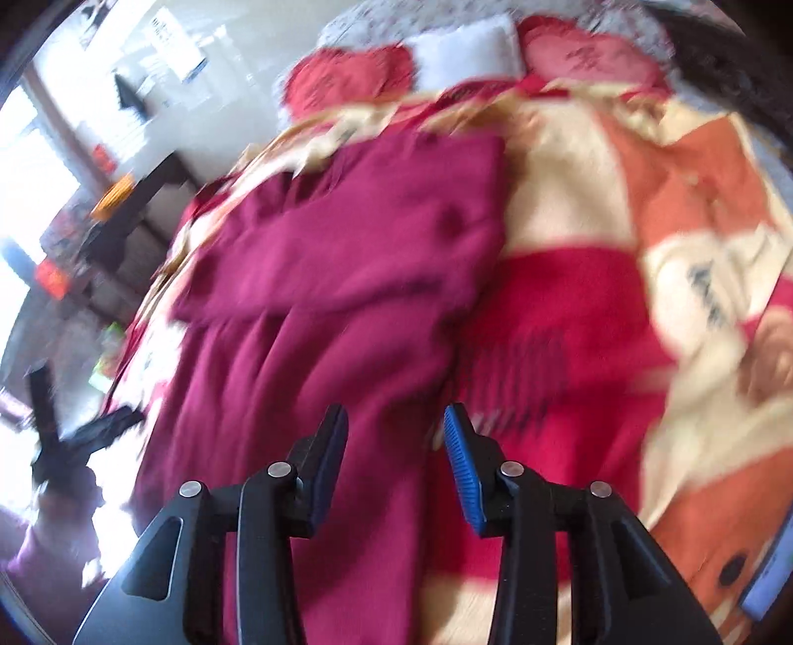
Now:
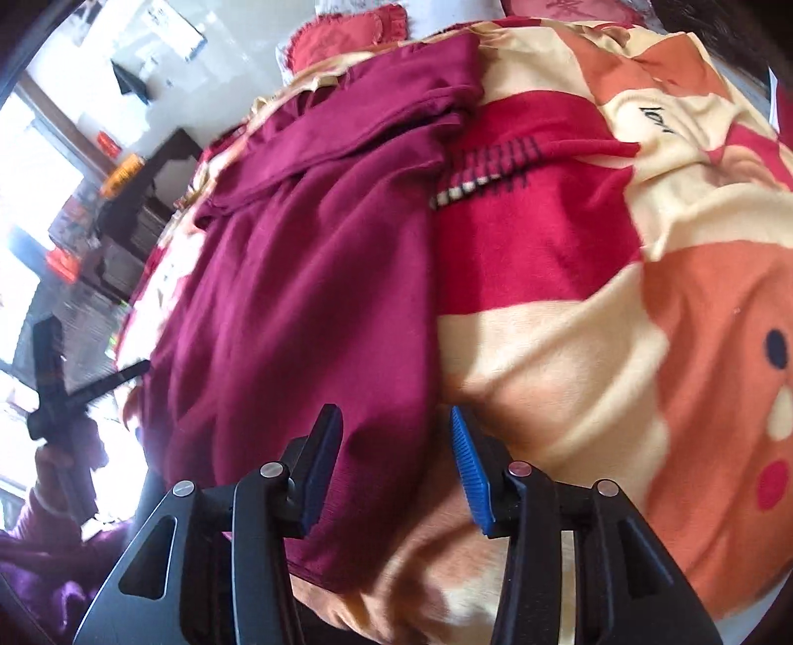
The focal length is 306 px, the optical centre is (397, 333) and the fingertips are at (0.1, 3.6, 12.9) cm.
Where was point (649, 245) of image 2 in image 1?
[647, 508]
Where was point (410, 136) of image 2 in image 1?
[409, 317]
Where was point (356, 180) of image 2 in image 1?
[343, 369]
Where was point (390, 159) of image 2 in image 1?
[384, 353]
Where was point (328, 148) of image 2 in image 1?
[312, 290]
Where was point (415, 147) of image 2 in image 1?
[414, 341]
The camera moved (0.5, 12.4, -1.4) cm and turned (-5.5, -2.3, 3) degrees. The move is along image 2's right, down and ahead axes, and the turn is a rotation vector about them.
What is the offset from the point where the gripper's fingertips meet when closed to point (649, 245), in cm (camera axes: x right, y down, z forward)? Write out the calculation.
Same point in image 1: (647, 508)
Lens distortion: too large to triangulate
Estimated depth ~ 11.7 cm
Right of the camera ~ 13.5 cm
Down from the camera ~ -4.7 cm
Offset = (right, down, depth) - fingertips = (13.5, -4.7, 11.7) - (0.1, 3.6, 12.9) = (13.4, -8.3, -1.2) cm
Would closing now pinch that exact spot? no
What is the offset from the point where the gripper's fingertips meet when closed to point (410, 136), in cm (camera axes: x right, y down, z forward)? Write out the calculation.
Same point in image 1: (409, 317)
Lens distortion: too large to triangulate
Estimated depth ~ 20.3 cm
Right of the camera ~ 1.0 cm
Down from the camera ~ -15.4 cm
Offset = (right, down, depth) - fingertips = (1.0, -15.4, 20.3) - (0.1, 3.6, 12.9) = (0.9, -19.0, 7.4) cm
Would closing now pinch that exact spot? no
